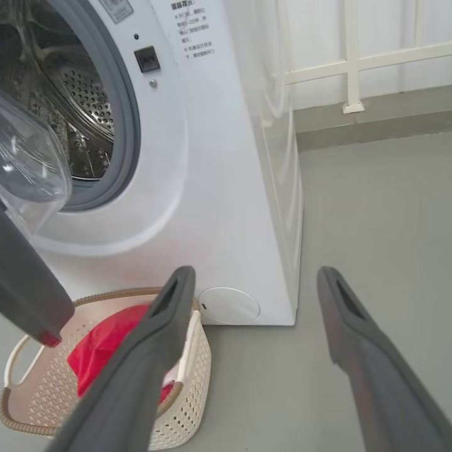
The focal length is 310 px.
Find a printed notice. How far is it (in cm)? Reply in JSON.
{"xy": [192, 22], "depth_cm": 27.6}
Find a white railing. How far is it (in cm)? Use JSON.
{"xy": [420, 50], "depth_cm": 101.5}
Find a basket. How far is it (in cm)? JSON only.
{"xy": [38, 399], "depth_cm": 48.8}
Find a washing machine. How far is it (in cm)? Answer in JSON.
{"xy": [144, 77], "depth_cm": 33.3}
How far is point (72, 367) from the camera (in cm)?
50.1
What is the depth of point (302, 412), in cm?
47.0
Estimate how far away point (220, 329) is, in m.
0.622
